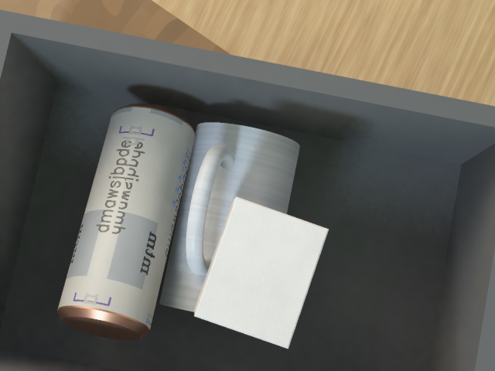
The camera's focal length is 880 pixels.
how far apart the can at (128, 223) and the point at (207, 250)
(A) 1.1 inches
(B) 2.0 inches
(C) 3.7 inches
(D) 6.8 inches
(B) 2.0 inches
From the camera's point of view, which is nearer: the box at (261, 272) or the point at (47, 301)?
(A) the point at (47, 301)
(B) the box at (261, 272)
(B) the box at (261, 272)
Need the farther of the point at (332, 233) and the can at (128, 223) from the camera.
(A) the point at (332, 233)
(B) the can at (128, 223)
(A) the point at (332, 233)
For the point at (207, 250) and the point at (200, 28), whose distance to the camera is larger?
(A) the point at (207, 250)
(B) the point at (200, 28)
(B) the point at (200, 28)
Taking 10 inches as the threshold, is the point at (5, 236) beyond it from the camera?
(A) Yes
(B) No
(A) Yes
dist the point at (179, 165) to the point at (200, 28)?
(A) 4.9 inches
(B) 2.4 inches
(A) 4.9 inches
How far from the camera would you say the point at (179, 165) is?
(A) 11.4 inches
(B) 20.6 inches
(B) 20.6 inches
Along the viewing direction, how far away is the point at (133, 279)?
(A) 9.6 inches
(B) 19.1 inches
(B) 19.1 inches
